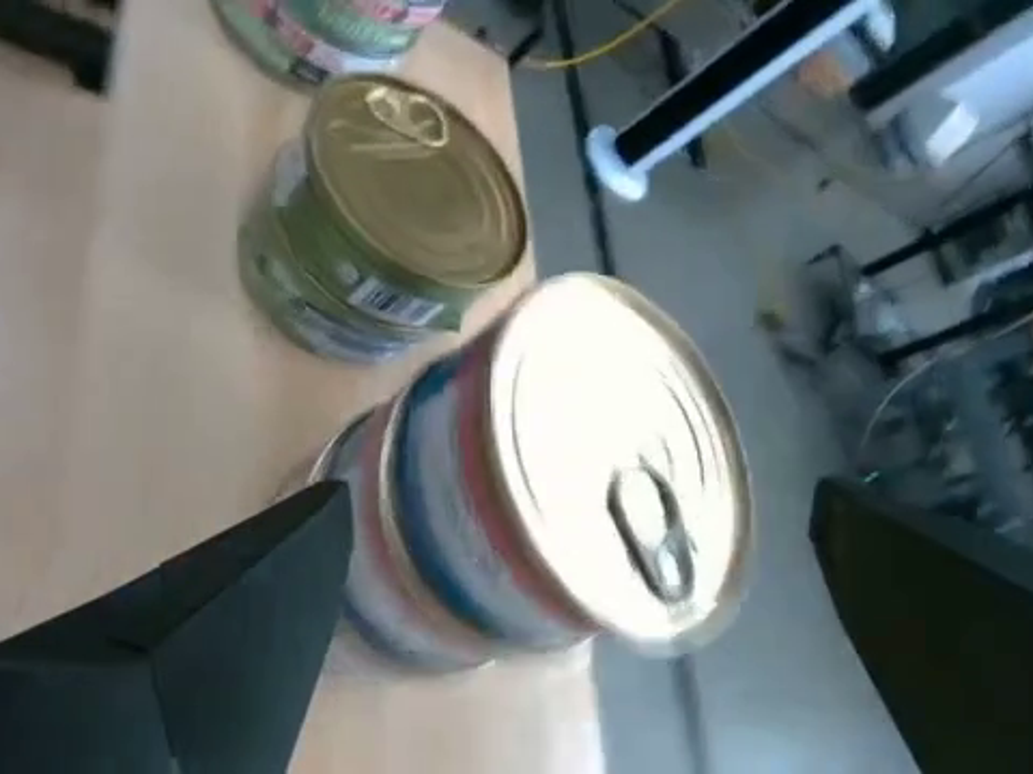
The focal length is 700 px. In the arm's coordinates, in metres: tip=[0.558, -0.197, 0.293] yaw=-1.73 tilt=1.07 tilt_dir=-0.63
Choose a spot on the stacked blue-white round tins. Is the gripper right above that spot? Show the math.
Stacked blue-white round tins: at (534, 495)
Spot straight below the gripper: (122, 690)
Offset right in the picture ≈ 0.012 m
Offset up in the picture ≈ 0.014 m
Picture right, in the arm's axes = (cos(yaw), sin(yaw)) = (cos(-1.73), sin(-1.73)) = (-0.159, -0.987)
Picture up, in the arm's axes = (-sin(yaw), cos(yaw)) = (0.987, -0.159)
Move = offset right × picture right + offset up × picture up = 0.012 × (-0.159, -0.987) + 0.014 × (0.987, -0.159) = (0.012, -0.014) m
New position = tip + move = (0.558, -0.197) + (0.012, -0.014) = (0.570, -0.211) m
Length of the move = √(0.012² + (-0.014)²) = 0.018 m
Lined up (within 0.02 m)? 0.018 < 0.02, so yes
